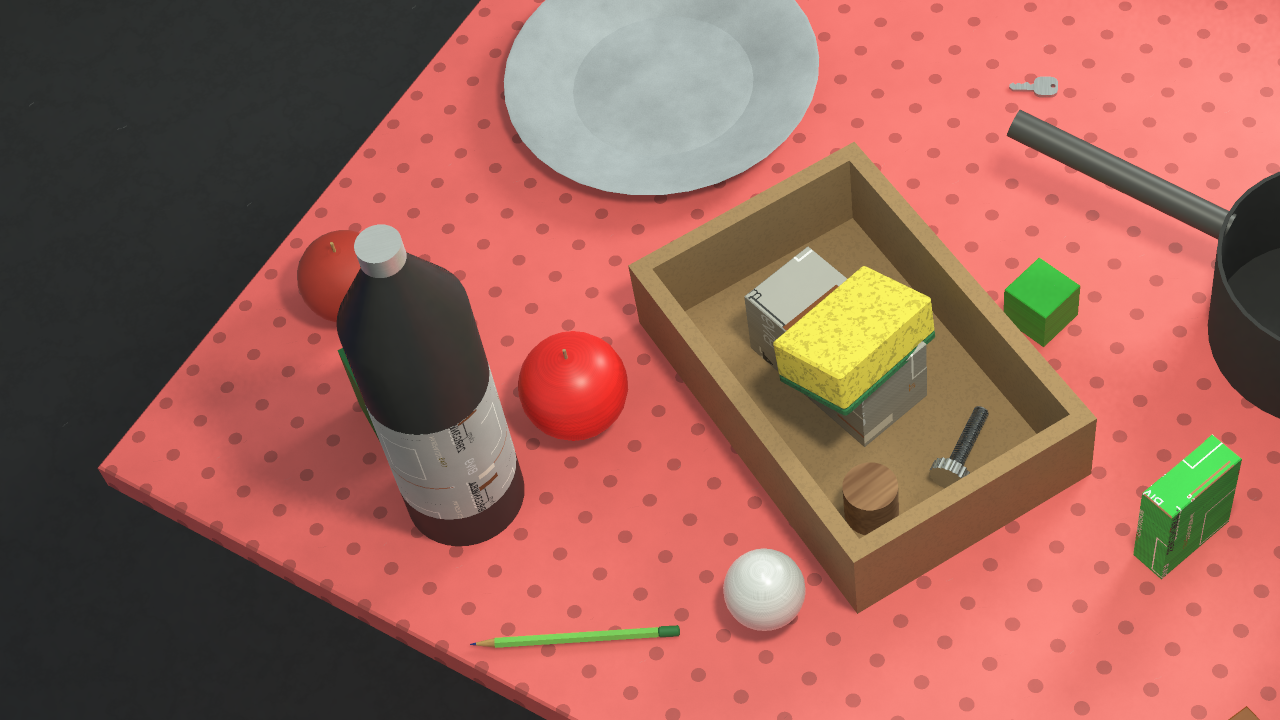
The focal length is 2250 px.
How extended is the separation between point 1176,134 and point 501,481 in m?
0.607

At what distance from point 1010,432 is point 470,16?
61.1 cm

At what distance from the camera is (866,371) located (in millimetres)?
1564

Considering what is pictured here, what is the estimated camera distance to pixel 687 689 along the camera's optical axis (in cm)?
155.2

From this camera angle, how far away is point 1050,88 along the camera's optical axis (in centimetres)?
180.3

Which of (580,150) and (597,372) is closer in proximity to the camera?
(597,372)

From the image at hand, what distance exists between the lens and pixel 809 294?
163.5 centimetres

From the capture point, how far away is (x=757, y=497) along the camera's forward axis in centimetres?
163.0

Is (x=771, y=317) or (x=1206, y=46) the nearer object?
(x=771, y=317)

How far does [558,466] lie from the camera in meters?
1.663

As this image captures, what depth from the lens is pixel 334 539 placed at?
1.650m

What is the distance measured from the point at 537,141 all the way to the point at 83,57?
1.366 m

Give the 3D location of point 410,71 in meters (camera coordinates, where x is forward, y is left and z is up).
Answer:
(2.908, 0.296, 0.373)

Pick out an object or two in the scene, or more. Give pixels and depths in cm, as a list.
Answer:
- bottle [429, 392]: 146.7 cm
- ball [764, 589]: 152.7 cm

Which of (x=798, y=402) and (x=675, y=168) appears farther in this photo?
(x=675, y=168)

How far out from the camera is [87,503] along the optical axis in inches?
102.24

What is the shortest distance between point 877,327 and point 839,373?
51 millimetres

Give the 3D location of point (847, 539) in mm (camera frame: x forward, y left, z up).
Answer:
(1517, -140, -121)
